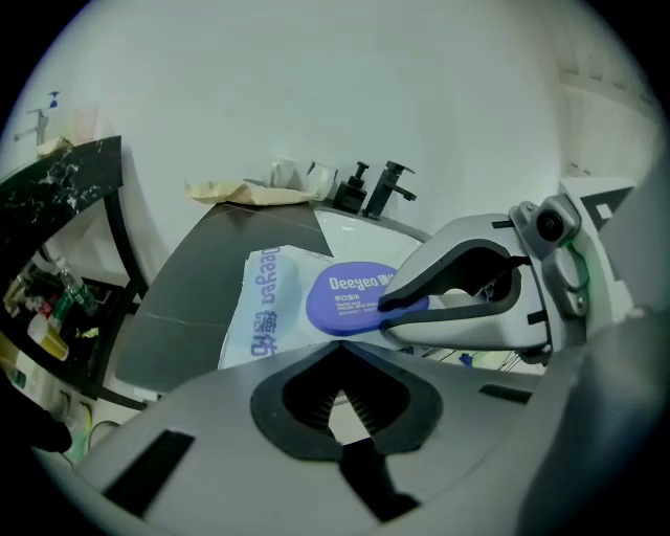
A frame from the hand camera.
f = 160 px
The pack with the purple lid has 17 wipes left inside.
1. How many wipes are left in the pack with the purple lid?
17 wipes
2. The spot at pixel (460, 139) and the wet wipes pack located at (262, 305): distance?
807 millimetres.
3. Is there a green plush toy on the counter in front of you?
No, there isn't.
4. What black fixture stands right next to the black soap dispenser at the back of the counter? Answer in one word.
Faucet
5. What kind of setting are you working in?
It looks like a washroom with a sink counter against a plain white wall.
